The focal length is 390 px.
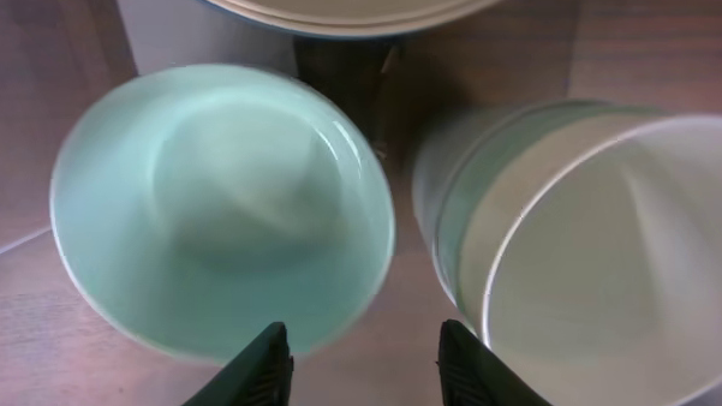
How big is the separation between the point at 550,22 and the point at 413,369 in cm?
21.9

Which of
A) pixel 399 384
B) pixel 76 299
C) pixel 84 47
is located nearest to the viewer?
pixel 84 47

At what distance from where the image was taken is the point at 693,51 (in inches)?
7.52

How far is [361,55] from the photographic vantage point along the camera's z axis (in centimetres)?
18.5

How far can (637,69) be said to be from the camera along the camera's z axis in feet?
0.63

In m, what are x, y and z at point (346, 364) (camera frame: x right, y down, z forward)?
(-0.009, 0.106, 0.255)

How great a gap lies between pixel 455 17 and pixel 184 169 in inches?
5.36

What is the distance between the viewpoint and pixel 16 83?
0.18 m

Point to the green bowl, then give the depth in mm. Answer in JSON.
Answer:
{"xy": [224, 203], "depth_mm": 193}

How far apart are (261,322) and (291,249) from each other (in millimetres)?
40

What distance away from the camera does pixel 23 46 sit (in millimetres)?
177

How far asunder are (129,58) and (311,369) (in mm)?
205

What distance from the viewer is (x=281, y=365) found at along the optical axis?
86 millimetres

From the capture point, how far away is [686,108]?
7.95 inches

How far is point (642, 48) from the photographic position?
0.19 meters

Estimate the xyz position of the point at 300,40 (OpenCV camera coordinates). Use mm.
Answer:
(-28, -75, 180)

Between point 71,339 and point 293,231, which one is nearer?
point 293,231

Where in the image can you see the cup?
[596, 251]

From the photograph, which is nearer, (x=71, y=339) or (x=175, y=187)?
(x=175, y=187)
